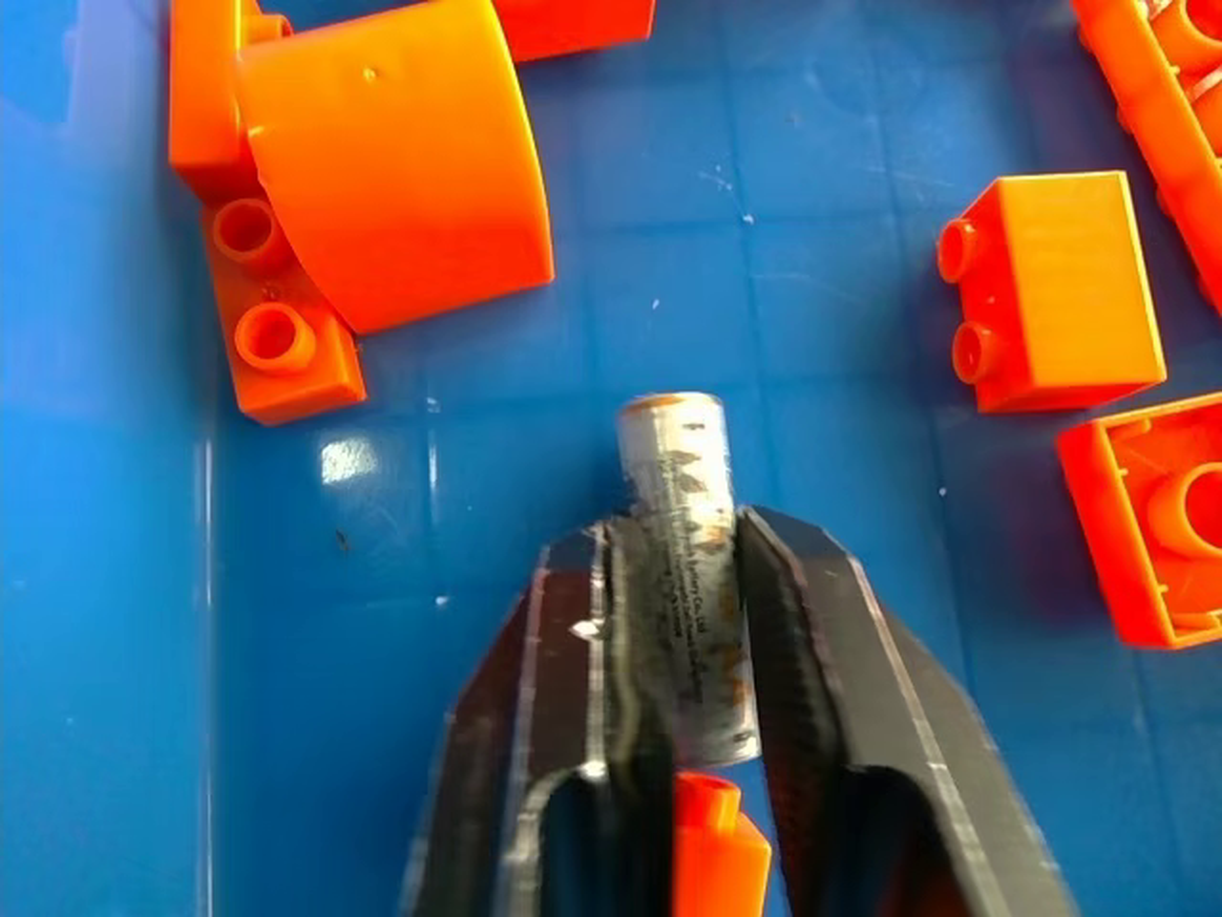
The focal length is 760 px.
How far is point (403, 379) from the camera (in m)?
0.112
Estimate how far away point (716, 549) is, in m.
0.094
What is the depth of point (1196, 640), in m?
0.096
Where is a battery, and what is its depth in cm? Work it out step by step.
Pixel: (680, 488)
Edges: (668, 394), (709, 765)
Size in the image = sqrt((709 - 668)^2 + (765 - 394)^2) = 373 px
Actual size: about 4.6 cm
Depth = focal length * actual size / size in the image = 760 * 4.6 / 373 = 9.4 cm
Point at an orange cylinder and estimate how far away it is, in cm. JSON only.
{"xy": [392, 155], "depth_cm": 8.6}
